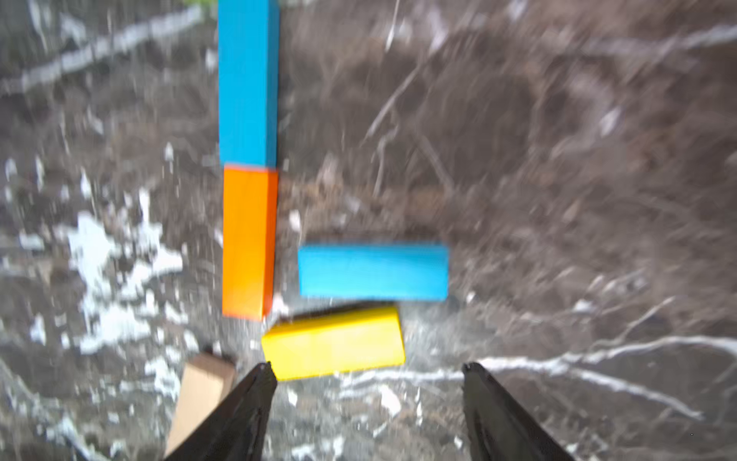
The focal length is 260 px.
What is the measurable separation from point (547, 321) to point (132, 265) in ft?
0.95

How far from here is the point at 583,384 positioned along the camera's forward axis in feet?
0.54

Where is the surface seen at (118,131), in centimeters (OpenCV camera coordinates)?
(-16.9, -6.3, 17.6)

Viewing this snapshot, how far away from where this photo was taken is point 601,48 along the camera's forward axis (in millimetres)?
138

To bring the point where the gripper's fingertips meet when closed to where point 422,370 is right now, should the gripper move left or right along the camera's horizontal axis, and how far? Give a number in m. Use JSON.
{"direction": "right", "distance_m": 0.038}

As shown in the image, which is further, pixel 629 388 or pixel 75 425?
pixel 75 425

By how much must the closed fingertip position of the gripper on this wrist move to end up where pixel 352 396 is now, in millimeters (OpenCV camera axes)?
(-10, 60, 90)

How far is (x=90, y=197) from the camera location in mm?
186

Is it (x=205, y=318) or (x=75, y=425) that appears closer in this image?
(x=205, y=318)

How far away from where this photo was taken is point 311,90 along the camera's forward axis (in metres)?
0.16

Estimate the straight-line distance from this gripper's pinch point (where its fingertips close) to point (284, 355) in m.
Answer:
0.09

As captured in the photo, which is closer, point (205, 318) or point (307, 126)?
point (307, 126)

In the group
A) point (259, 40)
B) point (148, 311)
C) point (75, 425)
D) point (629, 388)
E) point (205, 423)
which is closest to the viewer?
point (205, 423)

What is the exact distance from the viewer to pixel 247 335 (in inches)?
7.37

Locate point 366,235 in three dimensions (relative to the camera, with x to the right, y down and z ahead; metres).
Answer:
(0.000, 0.003, 0.167)

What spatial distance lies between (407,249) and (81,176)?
0.23 m

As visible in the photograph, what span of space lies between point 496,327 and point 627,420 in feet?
0.33

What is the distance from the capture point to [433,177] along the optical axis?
15.7 cm

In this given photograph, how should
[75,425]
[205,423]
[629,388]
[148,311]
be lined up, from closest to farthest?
[205,423]
[629,388]
[148,311]
[75,425]

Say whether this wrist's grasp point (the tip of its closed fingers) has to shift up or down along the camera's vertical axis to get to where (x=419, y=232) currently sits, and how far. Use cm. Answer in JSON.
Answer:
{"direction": "up", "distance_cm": 4.9}

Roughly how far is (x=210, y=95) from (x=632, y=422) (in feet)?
1.10

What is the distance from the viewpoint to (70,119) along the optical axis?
17.9 cm

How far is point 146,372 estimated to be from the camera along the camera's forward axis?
203 mm

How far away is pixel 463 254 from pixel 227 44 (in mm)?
178

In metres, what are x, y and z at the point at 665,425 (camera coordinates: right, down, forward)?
(0.191, 0.116, 0.164)

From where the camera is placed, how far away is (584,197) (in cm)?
15.0

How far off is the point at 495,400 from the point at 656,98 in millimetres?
176
